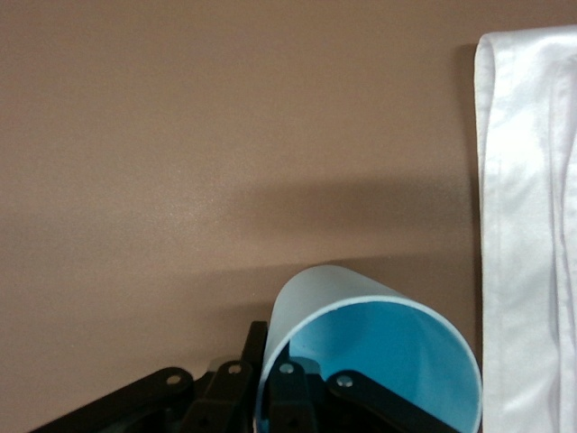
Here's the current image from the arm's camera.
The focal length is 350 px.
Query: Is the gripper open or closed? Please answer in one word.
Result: Open
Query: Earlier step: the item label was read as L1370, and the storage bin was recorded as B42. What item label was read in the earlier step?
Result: The item label was read as L1370.
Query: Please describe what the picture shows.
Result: A black gripper is at a light blue cup lying on its side on a plain brown surface, with a folded white cloth to the right.
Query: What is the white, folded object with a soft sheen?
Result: A piece of cloth
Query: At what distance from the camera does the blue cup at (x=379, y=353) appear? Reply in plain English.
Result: I'd say 18.5 centimeters.
